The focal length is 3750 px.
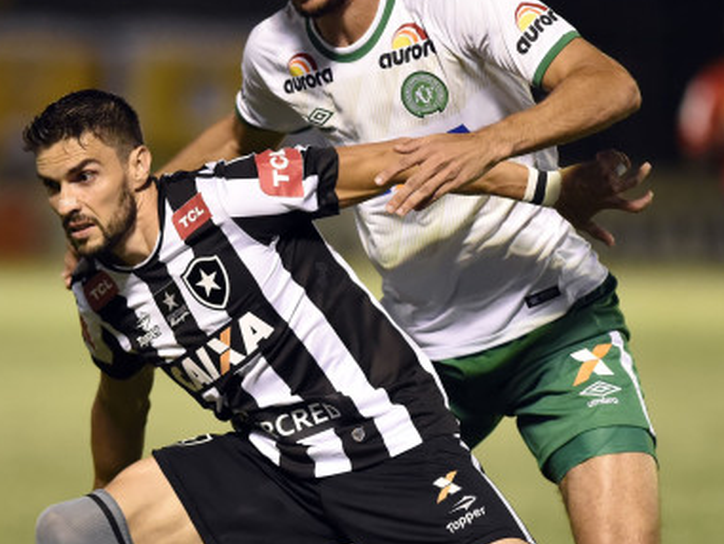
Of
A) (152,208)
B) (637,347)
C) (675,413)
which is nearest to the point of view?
(152,208)

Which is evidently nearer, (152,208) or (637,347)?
(152,208)

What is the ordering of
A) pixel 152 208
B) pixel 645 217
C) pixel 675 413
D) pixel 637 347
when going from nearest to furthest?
pixel 152 208
pixel 675 413
pixel 637 347
pixel 645 217

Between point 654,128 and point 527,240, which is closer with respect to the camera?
point 527,240

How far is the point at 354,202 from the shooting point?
28.7ft

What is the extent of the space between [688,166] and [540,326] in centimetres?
5622

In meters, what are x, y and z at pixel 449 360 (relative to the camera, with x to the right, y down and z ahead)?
(0.23, 0.23, 9.86)

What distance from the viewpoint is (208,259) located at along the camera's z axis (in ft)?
28.8

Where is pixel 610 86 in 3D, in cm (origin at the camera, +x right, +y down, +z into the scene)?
(57, -42, 863)

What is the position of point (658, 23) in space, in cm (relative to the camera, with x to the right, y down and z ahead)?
(516, -432, 6553)

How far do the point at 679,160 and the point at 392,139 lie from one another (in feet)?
192

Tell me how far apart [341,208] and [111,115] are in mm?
574

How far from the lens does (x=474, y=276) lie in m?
9.89

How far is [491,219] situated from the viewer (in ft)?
32.3

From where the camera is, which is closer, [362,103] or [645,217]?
[362,103]

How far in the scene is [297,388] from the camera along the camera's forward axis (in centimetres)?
883

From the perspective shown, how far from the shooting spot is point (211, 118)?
66.8 metres

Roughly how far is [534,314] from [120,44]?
55596 mm

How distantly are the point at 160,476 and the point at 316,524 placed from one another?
39 cm

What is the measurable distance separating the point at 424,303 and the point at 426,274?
108 millimetres

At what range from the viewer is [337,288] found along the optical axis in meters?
9.03

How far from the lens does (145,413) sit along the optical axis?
9.71 meters

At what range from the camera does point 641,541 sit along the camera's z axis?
9.04 m
